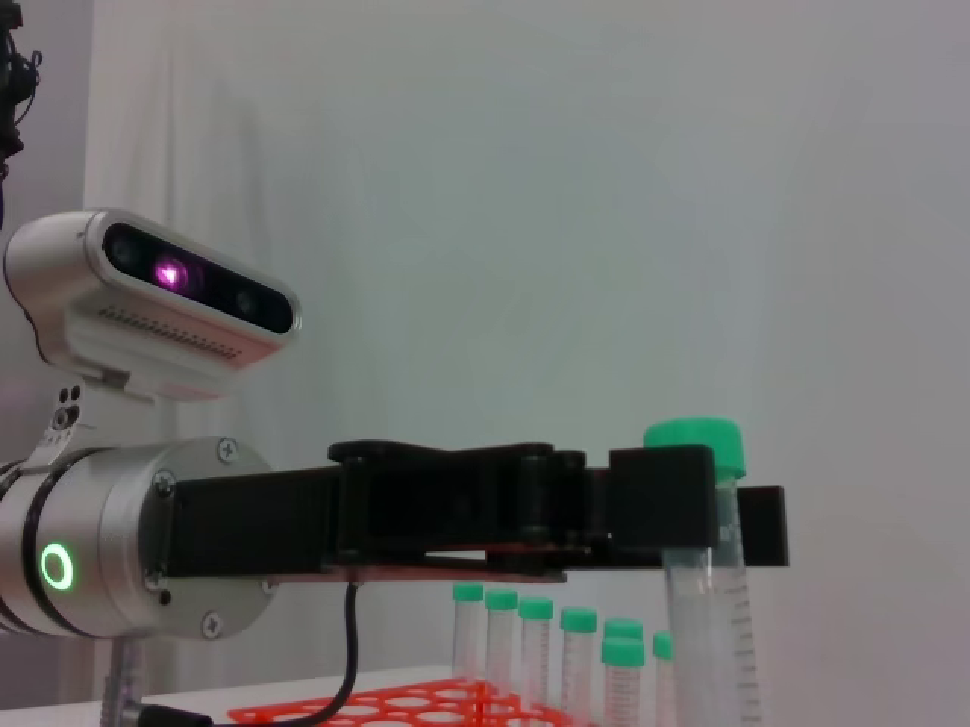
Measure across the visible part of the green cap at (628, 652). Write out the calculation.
Physical span ≈ 2.3 cm
Endpoints: (602, 652), (643, 652)
Span in the image = 643 - 602 = 41 px
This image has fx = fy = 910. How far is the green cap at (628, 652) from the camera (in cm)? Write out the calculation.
Depth = focal length · physical span / span in the image = 910 · 2.3 / 41 = 51.0 cm
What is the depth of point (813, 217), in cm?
58.7
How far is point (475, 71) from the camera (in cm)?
80.9
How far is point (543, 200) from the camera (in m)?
0.747
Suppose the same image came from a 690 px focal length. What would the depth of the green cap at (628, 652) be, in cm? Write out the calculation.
Depth = focal length · physical span / span in the image = 690 · 2.3 / 41 = 38.7 cm
